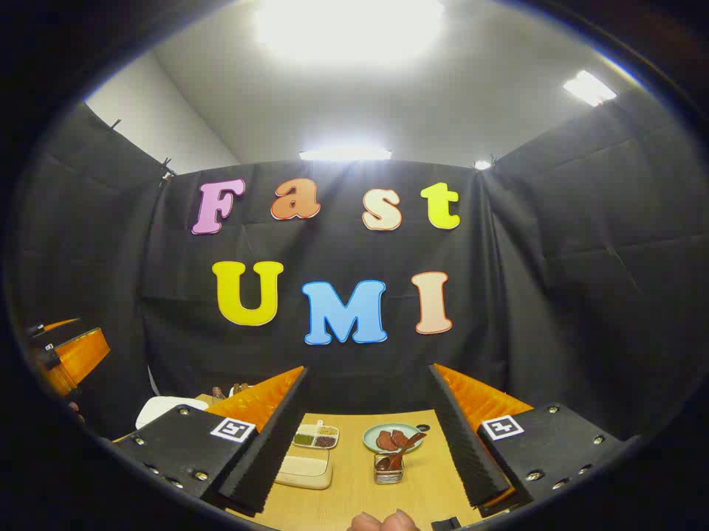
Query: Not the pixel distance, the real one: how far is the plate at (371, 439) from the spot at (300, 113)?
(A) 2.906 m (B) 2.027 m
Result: (A) 2.906 m
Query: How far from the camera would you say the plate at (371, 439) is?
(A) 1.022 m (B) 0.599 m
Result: (B) 0.599 m
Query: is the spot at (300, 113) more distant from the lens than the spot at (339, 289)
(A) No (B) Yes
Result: (B) Yes
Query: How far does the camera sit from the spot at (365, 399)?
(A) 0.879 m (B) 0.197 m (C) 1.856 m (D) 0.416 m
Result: (A) 0.879 m
